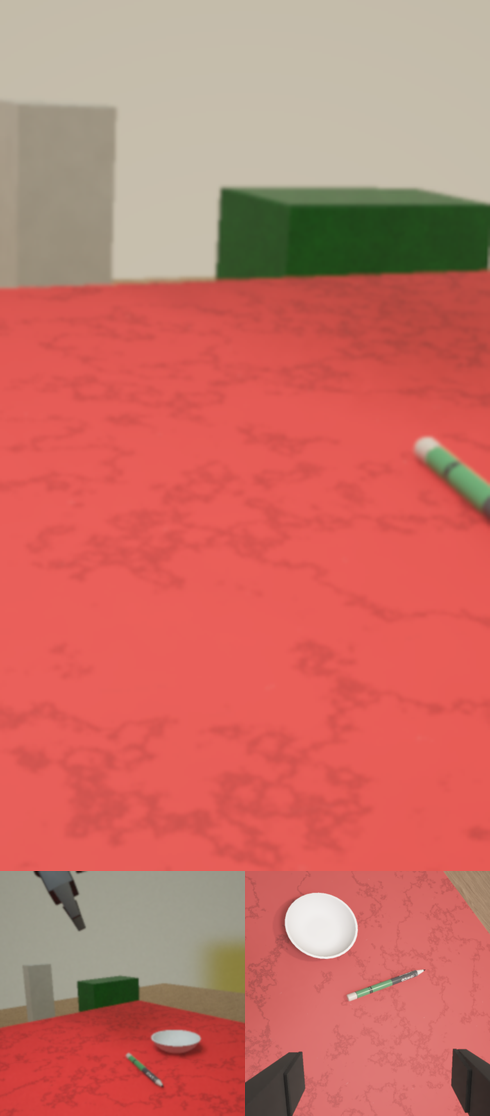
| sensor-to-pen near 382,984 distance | 40 cm. |
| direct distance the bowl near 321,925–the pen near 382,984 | 13 cm. |
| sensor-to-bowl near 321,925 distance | 41 cm. |
